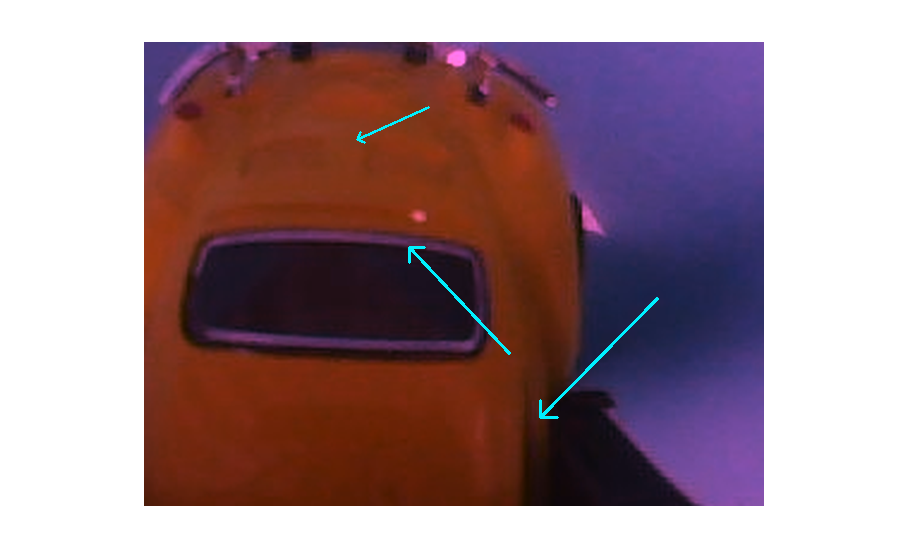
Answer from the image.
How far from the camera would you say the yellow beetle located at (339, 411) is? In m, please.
0.098 m.

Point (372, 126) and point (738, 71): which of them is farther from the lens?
Point (738, 71).

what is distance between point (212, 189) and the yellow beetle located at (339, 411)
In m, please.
0.026 m.

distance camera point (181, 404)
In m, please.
0.098 m.

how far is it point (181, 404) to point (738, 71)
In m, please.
0.080 m.

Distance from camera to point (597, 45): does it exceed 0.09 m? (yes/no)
Yes.

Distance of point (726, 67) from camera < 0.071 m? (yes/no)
No.

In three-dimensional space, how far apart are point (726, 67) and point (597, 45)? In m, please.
0.015 m.

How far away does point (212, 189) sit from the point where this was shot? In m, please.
0.109 m.

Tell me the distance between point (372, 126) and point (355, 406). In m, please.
0.028 m.

